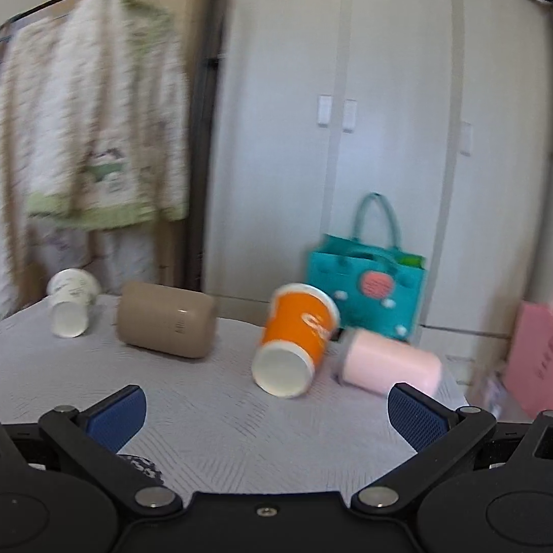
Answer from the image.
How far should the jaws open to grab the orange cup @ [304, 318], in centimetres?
7
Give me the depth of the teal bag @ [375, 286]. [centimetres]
89
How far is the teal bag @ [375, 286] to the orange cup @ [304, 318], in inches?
21
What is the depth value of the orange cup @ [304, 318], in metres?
0.41
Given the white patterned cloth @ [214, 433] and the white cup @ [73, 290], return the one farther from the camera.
white cup
